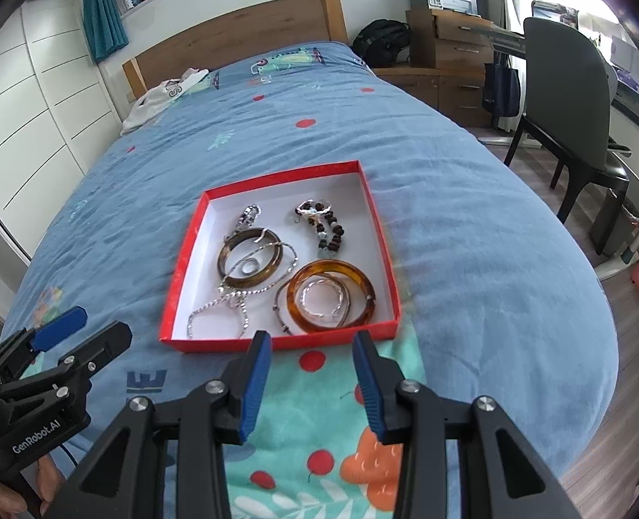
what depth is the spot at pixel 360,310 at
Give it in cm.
21.8 cm.
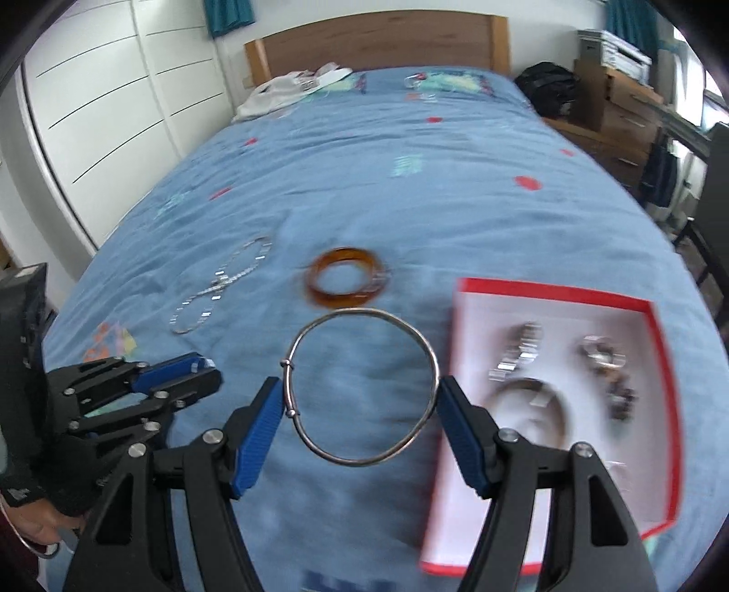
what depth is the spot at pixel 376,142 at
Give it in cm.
50.4 cm.
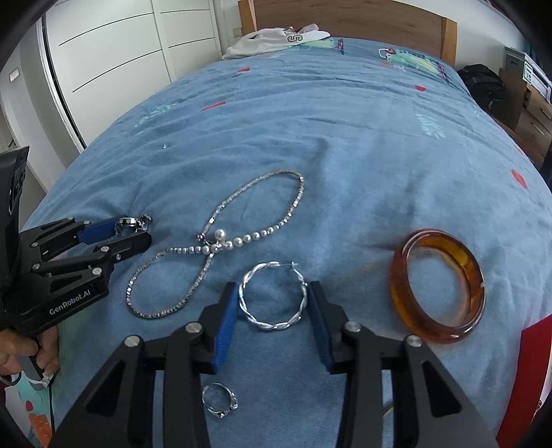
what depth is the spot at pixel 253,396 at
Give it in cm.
8.2 cm.
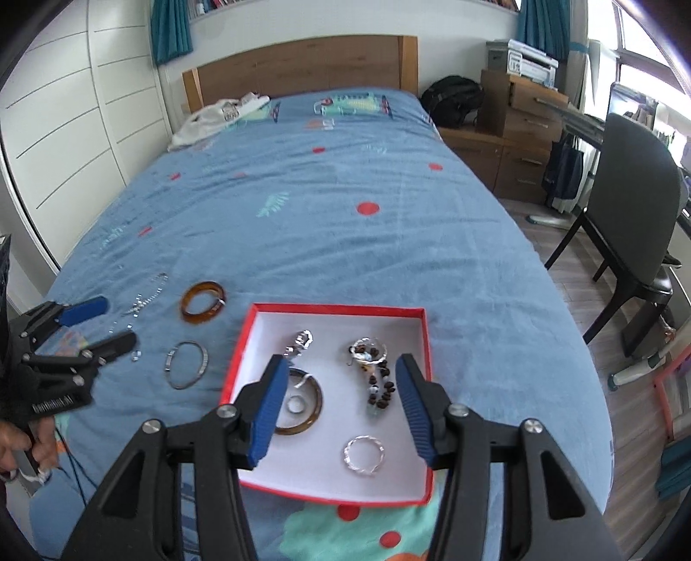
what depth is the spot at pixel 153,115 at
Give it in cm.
122.6 cm.
